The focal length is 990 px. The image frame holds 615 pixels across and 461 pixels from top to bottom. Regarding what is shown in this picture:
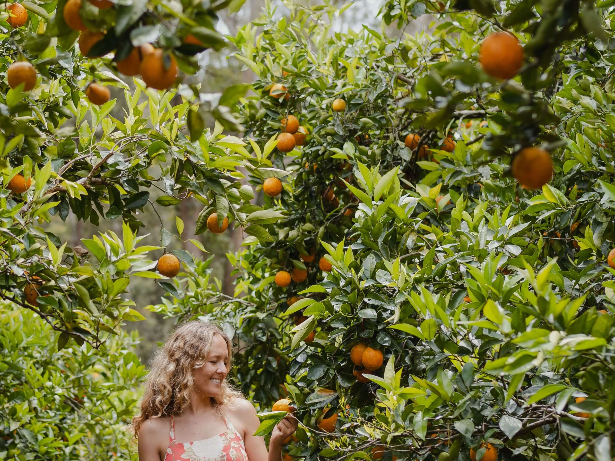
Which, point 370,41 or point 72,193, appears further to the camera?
point 370,41

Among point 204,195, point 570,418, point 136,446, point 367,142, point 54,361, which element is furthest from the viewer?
point 136,446

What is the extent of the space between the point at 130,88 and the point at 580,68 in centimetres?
165

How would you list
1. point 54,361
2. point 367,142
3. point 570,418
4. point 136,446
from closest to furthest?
1. point 570,418
2. point 367,142
3. point 54,361
4. point 136,446

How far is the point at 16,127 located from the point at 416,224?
1.38m

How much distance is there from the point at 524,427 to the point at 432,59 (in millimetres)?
2315

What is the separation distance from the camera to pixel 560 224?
368 centimetres

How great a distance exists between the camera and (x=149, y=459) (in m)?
3.29

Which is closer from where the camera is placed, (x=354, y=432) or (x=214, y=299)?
(x=354, y=432)

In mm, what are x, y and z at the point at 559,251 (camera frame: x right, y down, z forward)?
(949, 83, 3898)

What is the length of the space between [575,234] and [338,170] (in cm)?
103

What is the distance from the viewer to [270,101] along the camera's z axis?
4.50 meters

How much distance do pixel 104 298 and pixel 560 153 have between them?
5.72ft

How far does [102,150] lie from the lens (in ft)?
10.3

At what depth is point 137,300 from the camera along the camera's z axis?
61.7ft

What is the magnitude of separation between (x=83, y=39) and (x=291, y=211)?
2.41 m

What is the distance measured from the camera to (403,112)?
3828 millimetres

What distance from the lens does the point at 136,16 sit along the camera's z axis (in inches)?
63.5

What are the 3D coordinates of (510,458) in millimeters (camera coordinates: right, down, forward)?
(506, 576, 2554)

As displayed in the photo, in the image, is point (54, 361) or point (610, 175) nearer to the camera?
point (610, 175)

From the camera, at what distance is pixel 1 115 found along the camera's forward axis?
2481 mm

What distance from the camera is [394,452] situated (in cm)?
290

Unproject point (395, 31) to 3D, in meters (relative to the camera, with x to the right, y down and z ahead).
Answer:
(1.28, -2.98, 15.14)
